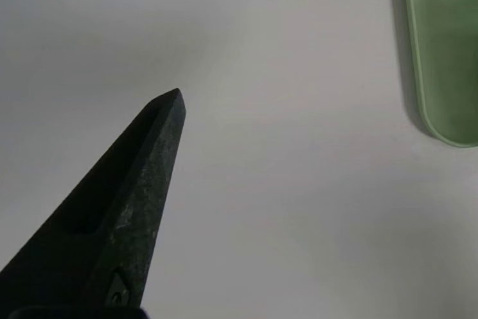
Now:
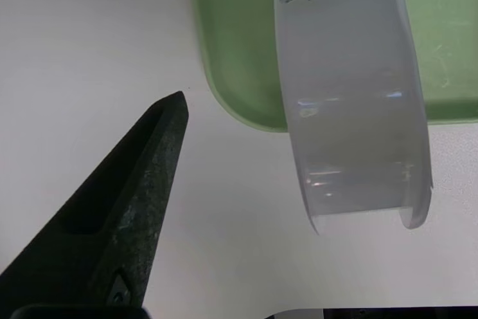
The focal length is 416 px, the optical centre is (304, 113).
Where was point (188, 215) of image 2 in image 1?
[386, 237]
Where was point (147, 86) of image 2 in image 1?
[363, 125]
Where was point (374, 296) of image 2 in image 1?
out of view
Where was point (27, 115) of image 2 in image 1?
[262, 160]
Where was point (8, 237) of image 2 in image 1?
[218, 288]
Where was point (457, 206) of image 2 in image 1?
out of view
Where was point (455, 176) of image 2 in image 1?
out of view
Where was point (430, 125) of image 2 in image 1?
out of view
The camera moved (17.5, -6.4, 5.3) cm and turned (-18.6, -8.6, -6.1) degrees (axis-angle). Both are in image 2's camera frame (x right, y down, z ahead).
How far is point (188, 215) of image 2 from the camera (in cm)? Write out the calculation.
Match in image 1: (386, 237)
Lens distortion: small
Without the rotation = (386, 237) rotated by (18.6, 8.6, 6.1) degrees = (442, 112)
Shift in x = 442 − 188 = 254 px
Pixels from centre = 442 − 304 = 138 px
Depth = (focal length × move right − pixels from centre × move ahead) / shift = (416 × 17.5 − 138 × 5.3) / 254 = (7280 − 731.4) / 254 = 6548.6 / 254 = 25.8 cm
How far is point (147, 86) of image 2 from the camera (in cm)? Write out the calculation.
Match in image 1: (363, 125)
Lens distortion: small
Without the rotation = (363, 125) rotated by (18.6, 8.6, 6.1) degrees = (439, -5)
Shift in x = 439 − 147 = 292 px
Pixels from centre = 439 − 304 = 135 px
Depth = (focal length × move right − pixels from centre × move ahead) / shift = (416 × 17.5 − 135 × 5.3) / 292 = (7280 − 715.5) / 292 = 6564.5 / 292 = 22.5 cm
